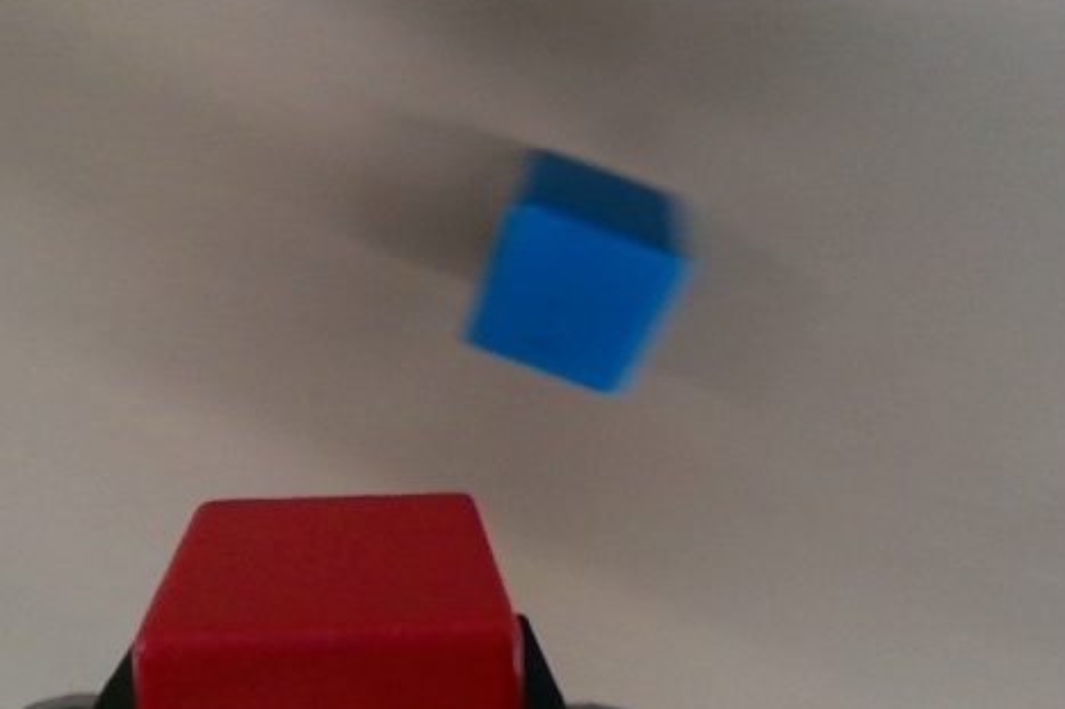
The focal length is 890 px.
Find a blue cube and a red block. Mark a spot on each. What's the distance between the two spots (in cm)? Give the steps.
Blue cube: at (578, 274), depth ≈ 24.7 cm
Red block: at (322, 685), depth ≈ 11.9 cm
Gap across the image ≈ 8.7 cm
Depth gap = 24.7 - 11.9 = 12.8 cm
Total distance = sqrt(gap across the image^2 + depth gap^2) = sqrt(8.7^2 + 12.8^2) = 15.5 cm
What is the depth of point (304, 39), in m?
0.280
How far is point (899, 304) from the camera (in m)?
0.280
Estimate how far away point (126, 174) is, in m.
0.319
